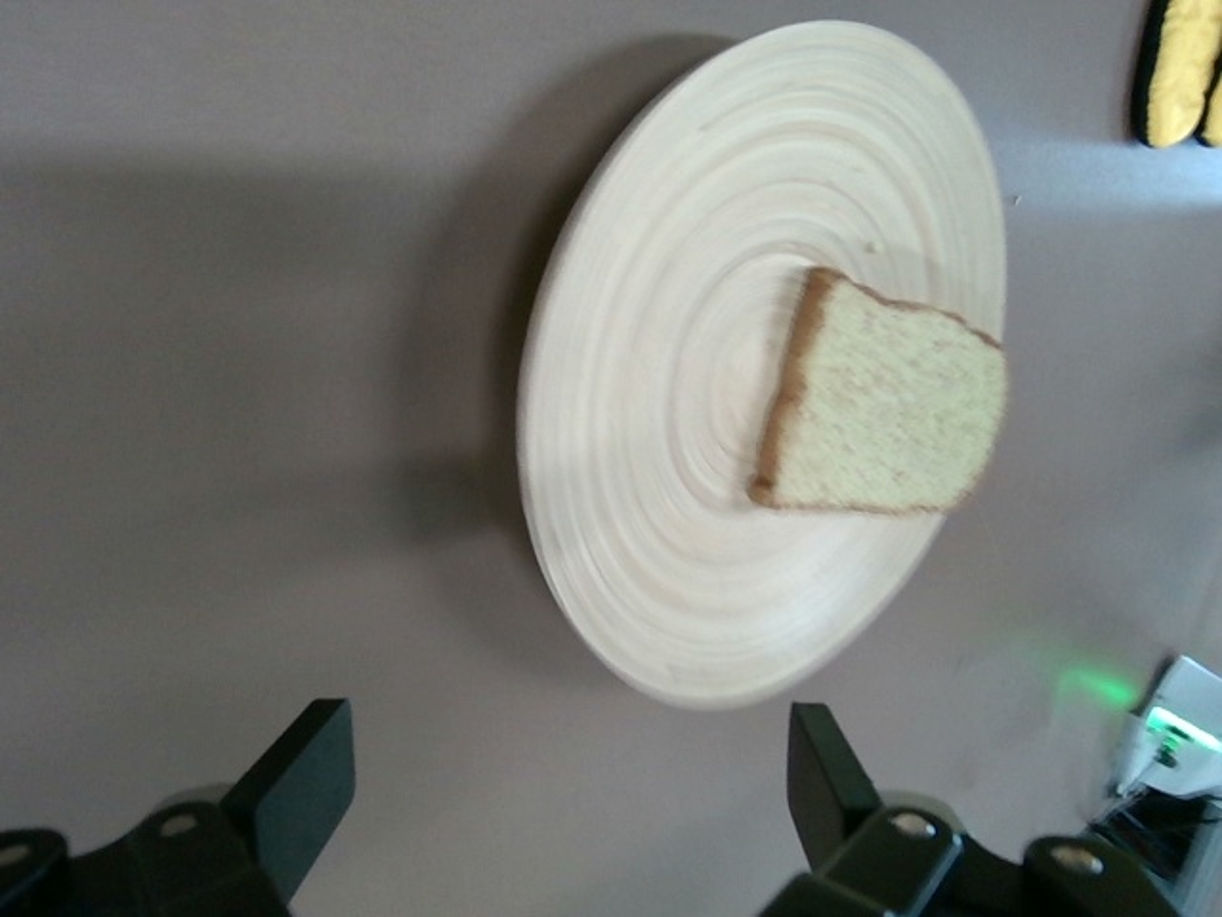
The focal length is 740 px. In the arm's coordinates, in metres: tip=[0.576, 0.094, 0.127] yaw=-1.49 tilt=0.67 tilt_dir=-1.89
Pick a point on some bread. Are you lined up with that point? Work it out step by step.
Bread: pixel (886, 402)
Where the gripper would land if it went straight down: (369, 548)
Error right in the image: about 0.259 m
Error up in the image: about 0.017 m
Image right, in the arm's axes = (cos(yaw), sin(yaw)) = (cos(-1.49), sin(-1.49)) = (0.081, -0.997)
Image up, in the arm's axes = (-sin(yaw), cos(yaw)) = (0.997, 0.081)
Move = error right * image right + error up * image up = 0.259 * (0.081, -0.997) + 0.017 * (0.997, 0.081) = (0.038, -0.257) m
New position = tip + move = (0.576, 0.094) + (0.038, -0.257) = (0.614, -0.163) m
Length of the move = sqrt(0.038^2 + (-0.257)^2) = 0.260 m
Lined up (within 0.02 m)? 0.260 >= 0.02, so no
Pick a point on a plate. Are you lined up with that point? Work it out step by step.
Plate: pixel (697, 593)
Where the gripper would land if it went straight down: (369, 548)
Error right in the image: about 0.148 m
Error up in the image: about -0.063 m
Image right, in the arm's axes = (cos(yaw), sin(yaw)) = (cos(-1.49), sin(-1.49)) = (0.081, -0.997)
Image up, in the arm's axes = (-sin(yaw), cos(yaw)) = (0.997, 0.081)
Move = error right * image right + error up * image up = 0.148 * (0.081, -0.997) + (-0.063) * (0.997, 0.081) = (-0.051, -0.153) m
New position = tip + move = (0.576, 0.094) + (-0.051, -0.153) = (0.525, -0.059) m
Length of the move = sqrt((-0.051)^2 + (-0.153)^2) = 0.161 m
Lined up (within 0.02 m)? 0.161 >= 0.02, so no
